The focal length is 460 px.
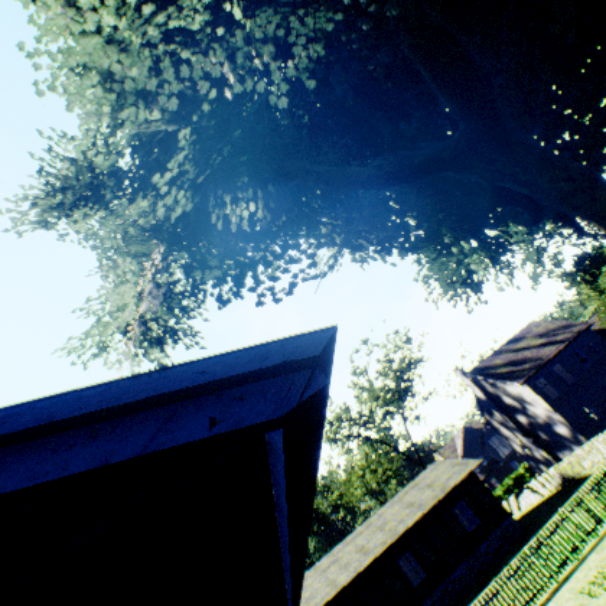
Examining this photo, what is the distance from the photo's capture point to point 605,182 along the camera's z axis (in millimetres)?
18244

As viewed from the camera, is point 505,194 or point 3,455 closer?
point 3,455

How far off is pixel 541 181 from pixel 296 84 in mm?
11197

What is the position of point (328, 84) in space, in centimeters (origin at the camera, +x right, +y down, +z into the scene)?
(151, -1301, 2602)

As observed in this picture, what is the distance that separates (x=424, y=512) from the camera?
106ft

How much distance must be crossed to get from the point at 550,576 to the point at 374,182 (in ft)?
52.0

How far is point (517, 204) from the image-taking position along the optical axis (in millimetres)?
25680

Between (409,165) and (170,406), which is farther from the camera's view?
(409,165)

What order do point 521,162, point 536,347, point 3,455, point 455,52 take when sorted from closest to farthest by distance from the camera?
point 3,455 < point 455,52 < point 521,162 < point 536,347

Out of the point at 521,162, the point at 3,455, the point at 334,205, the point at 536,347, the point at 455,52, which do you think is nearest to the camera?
the point at 3,455

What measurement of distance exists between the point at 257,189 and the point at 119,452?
688 inches

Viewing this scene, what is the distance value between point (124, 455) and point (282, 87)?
39.1 ft

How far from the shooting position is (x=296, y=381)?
4.97ft

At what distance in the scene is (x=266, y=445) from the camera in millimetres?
2017

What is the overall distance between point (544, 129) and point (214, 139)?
21399 mm

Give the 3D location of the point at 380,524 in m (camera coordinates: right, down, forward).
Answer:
(5.40, 15.33, 35.16)

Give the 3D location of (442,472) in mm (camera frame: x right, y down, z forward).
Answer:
(10315, 12329, 36711)

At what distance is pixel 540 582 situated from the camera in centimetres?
1992

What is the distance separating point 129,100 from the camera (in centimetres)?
1743

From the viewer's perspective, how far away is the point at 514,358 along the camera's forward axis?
158ft

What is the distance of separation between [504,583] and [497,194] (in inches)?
697

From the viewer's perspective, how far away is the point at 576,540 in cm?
1892

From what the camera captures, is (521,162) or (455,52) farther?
(521,162)
